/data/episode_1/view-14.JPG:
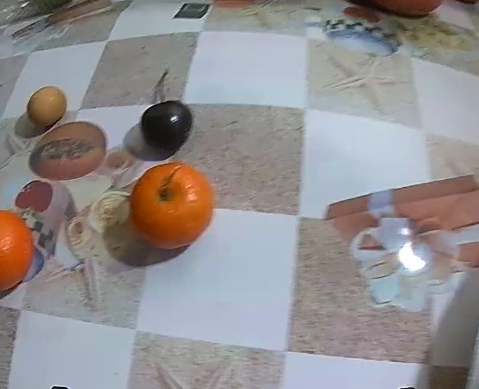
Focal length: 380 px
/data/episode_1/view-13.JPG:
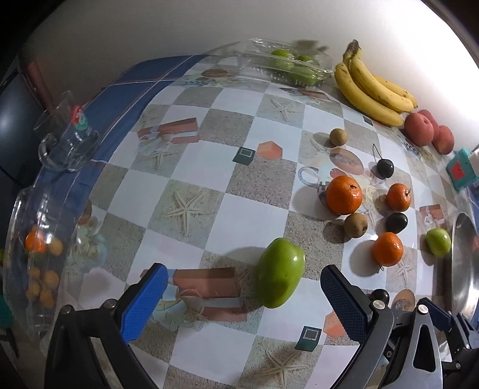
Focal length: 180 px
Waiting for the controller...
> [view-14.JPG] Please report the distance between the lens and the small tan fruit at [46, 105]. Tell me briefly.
The small tan fruit at [46, 105] sits about 196 mm away.
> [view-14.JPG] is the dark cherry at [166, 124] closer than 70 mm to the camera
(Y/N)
N
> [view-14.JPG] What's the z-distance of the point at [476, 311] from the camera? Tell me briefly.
Close to 147 mm.
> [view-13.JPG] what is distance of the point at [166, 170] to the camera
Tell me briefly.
Roughly 198 mm from the viewpoint.
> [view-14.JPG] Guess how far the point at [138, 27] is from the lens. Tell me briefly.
Estimated at 244 mm.
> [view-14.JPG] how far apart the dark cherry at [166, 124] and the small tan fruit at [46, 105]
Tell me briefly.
roughly 81 mm
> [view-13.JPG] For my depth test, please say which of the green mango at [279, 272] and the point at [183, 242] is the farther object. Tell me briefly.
The point at [183, 242] is further.
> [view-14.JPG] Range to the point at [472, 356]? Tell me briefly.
Around 137 mm.
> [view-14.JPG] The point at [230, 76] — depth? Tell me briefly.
212 mm or so.
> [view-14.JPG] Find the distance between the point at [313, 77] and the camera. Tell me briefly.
Approximately 208 mm.
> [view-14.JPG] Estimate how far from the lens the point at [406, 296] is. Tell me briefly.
153 mm from the camera.
